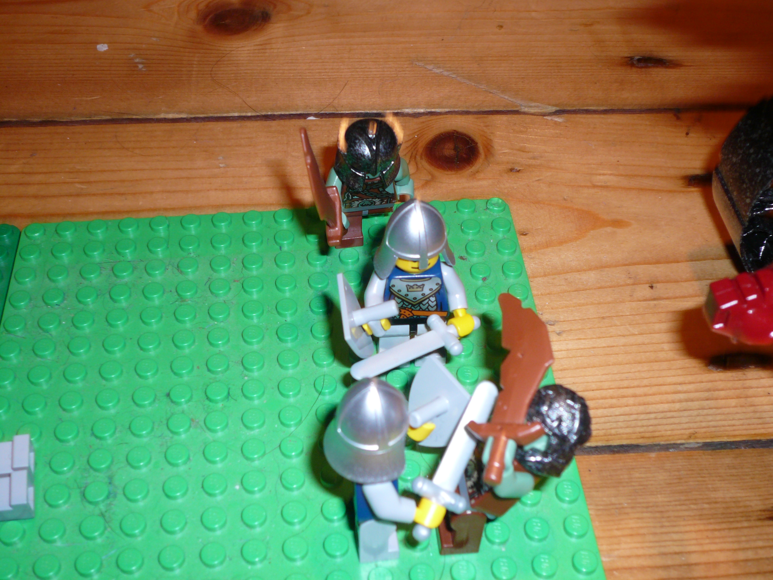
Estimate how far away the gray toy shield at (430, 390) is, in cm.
20.4
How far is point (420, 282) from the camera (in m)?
0.212
